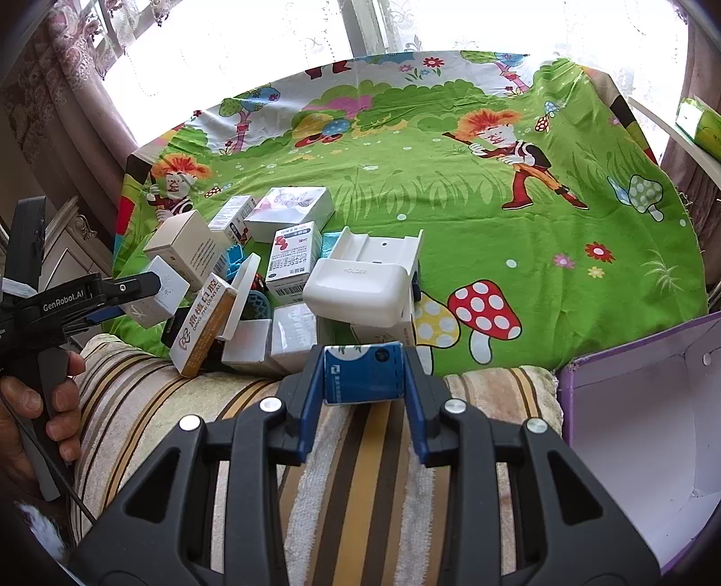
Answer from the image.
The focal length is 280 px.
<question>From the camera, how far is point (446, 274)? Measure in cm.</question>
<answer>About 23.3cm</answer>
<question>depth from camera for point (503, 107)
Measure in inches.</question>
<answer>About 14.8in</answer>
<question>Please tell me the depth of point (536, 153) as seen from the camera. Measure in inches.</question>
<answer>About 12.5in</answer>
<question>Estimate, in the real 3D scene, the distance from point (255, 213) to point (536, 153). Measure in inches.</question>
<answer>About 15.4in</answer>
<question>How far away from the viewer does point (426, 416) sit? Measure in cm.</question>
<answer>About 7.1cm</answer>
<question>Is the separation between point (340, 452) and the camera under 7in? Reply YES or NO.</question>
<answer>YES</answer>
